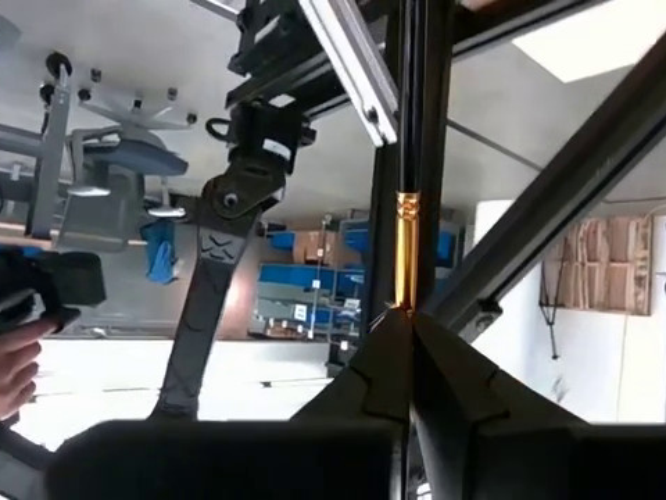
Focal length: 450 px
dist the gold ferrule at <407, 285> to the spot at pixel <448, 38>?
A straight line from the gold ferrule at <407, 285> to the spot at pixel <448, 38> would be 0.22 metres long.
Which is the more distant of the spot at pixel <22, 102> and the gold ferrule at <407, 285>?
When the spot at pixel <22, 102> and the gold ferrule at <407, 285> are compared by camera distance, the farther is the spot at pixel <22, 102>.
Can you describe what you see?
My black gripper is holding a thin black stick with a gold metal band, and behind it are black metal beams, another robot arm, a hand at the left edge and an upside-down room with an office chair and blue bins on shelves.
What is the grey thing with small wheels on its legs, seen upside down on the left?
An office chair
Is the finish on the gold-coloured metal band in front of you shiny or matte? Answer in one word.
Shiny
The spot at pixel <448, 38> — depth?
The spot at pixel <448, 38> appears at a camera distance of 0.26 metres.
